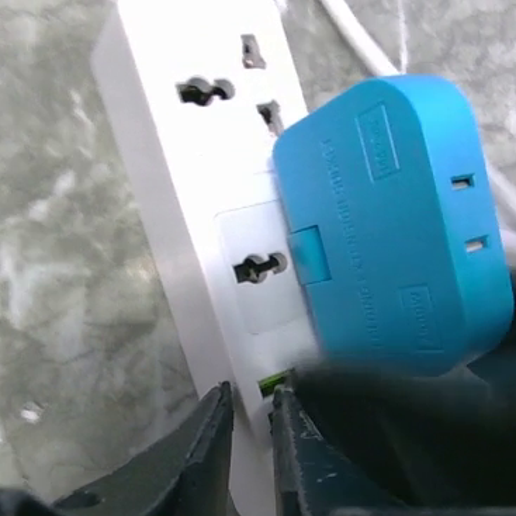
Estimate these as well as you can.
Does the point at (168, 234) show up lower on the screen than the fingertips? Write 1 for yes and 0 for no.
0.
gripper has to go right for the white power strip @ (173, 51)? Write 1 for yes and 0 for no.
0
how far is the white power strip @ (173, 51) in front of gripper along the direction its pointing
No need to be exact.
Still 6 cm.
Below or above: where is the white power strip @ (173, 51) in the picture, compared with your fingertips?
In the picture, the white power strip @ (173, 51) is above the fingertips.
